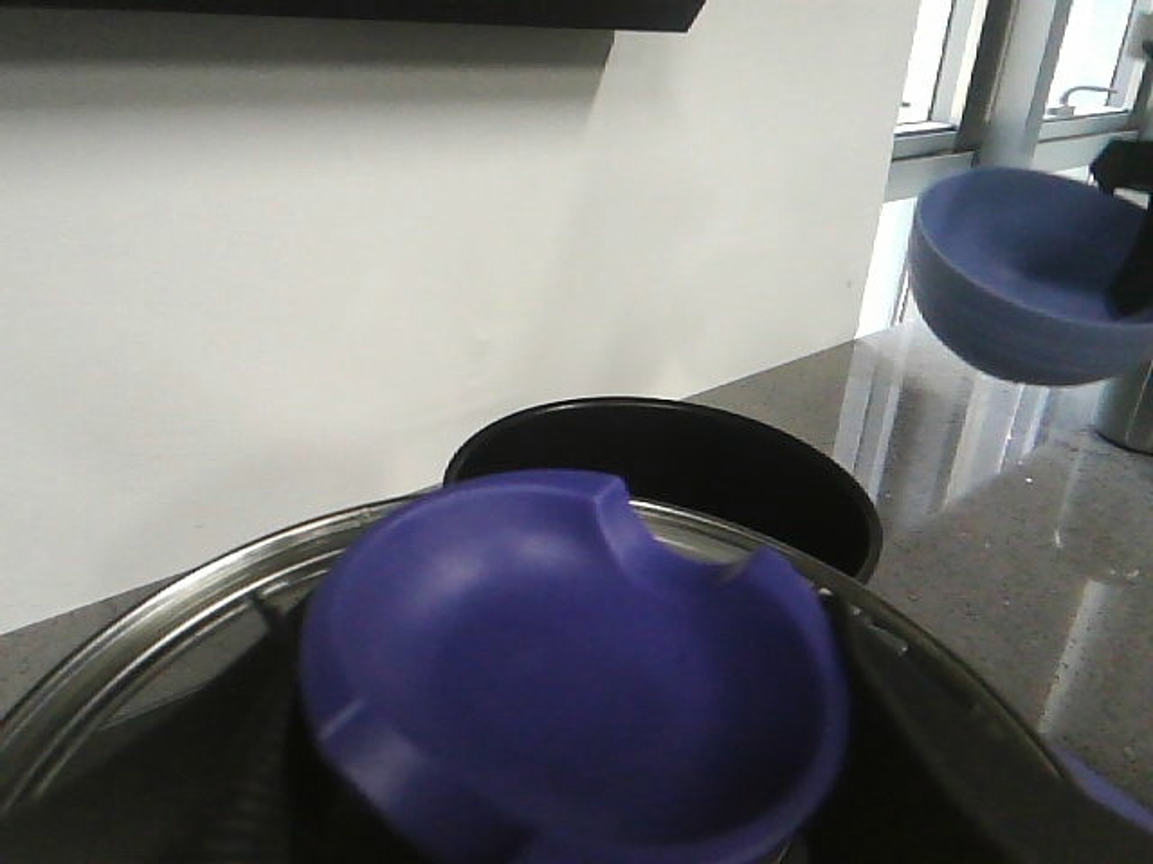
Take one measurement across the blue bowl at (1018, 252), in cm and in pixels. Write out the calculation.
Real size ≈ 11.9 cm
Edge pixels: (910, 277), (1114, 277)
Size in pixels = 1114 - 910 = 204 px
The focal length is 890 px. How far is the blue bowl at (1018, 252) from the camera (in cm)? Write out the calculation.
Distance from the camera = focal length · real size / size in pixels = 890 · 11.9 / 204 = 51.9 cm
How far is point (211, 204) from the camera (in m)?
0.45
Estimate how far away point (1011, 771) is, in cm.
7.4
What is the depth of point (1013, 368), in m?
0.46
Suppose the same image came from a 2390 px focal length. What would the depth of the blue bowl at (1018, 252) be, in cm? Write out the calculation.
Distance from the camera = focal length · real size / size in pixels = 2390 · 11.9 / 204 = 139.4 cm
